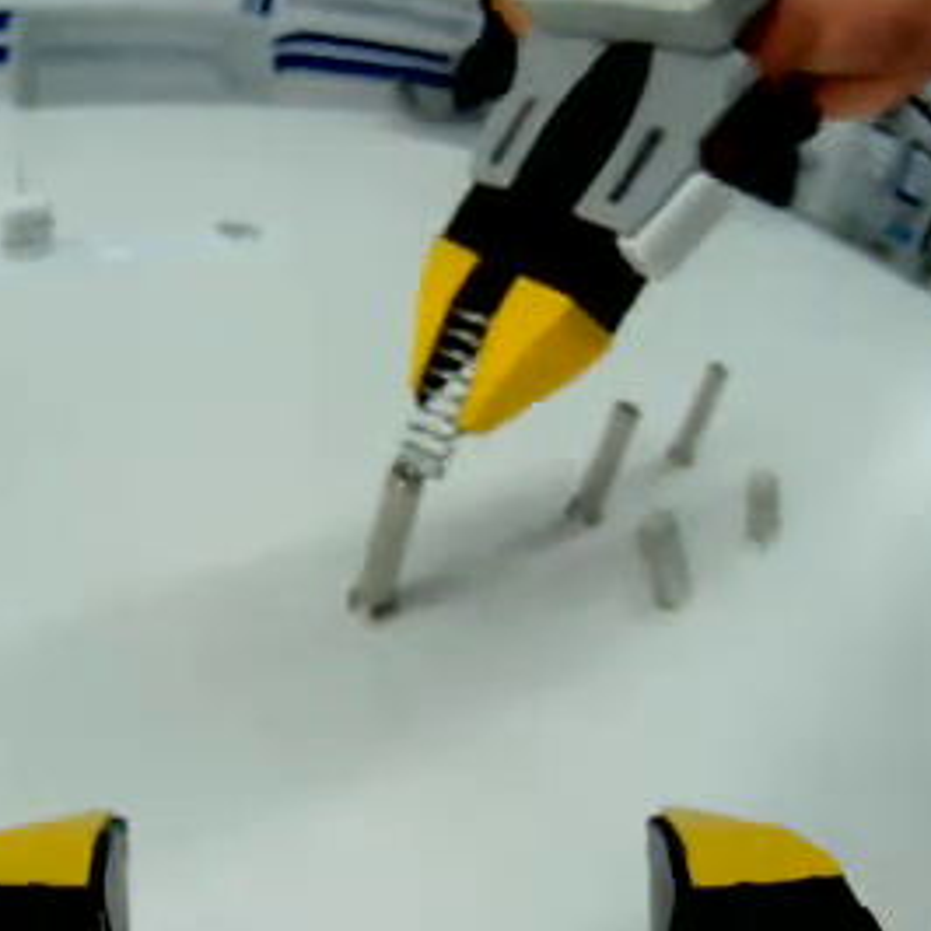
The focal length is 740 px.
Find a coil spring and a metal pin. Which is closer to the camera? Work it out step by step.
Coil spring: at (439, 386), depth ≈ 22.1 cm
Metal pin: at (586, 509), depth ≈ 31.9 cm
Comparison: 22.1 < 31.9
Answer: coil spring
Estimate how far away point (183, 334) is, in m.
0.39
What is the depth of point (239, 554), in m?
0.26
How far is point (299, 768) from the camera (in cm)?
19.9
